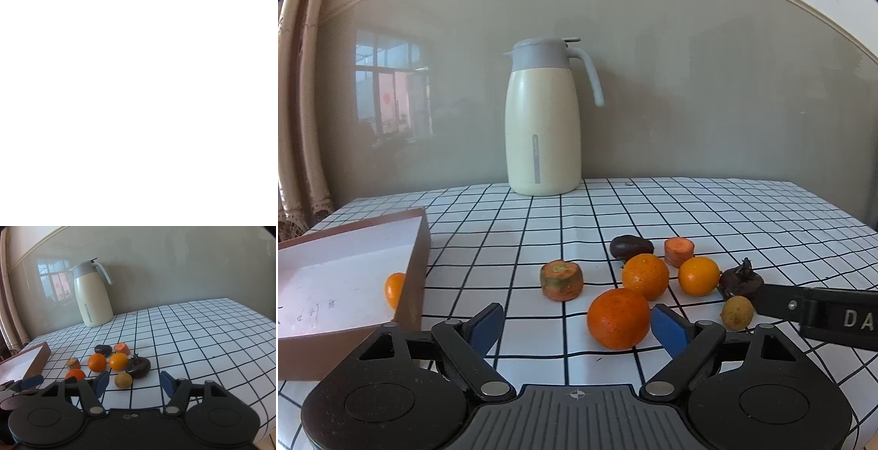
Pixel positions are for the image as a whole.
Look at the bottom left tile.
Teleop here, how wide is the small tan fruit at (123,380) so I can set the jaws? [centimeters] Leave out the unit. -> 3
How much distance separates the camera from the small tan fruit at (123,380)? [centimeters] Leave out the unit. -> 19
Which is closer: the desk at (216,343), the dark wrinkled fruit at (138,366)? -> dark wrinkled fruit
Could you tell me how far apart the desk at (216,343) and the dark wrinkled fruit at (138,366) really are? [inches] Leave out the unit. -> 7
